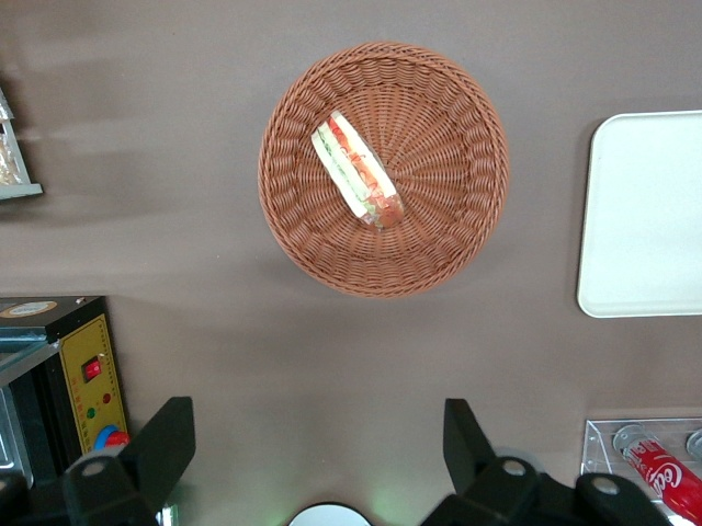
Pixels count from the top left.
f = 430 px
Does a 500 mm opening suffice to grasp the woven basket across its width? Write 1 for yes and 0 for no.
1

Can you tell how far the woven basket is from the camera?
about 518 mm

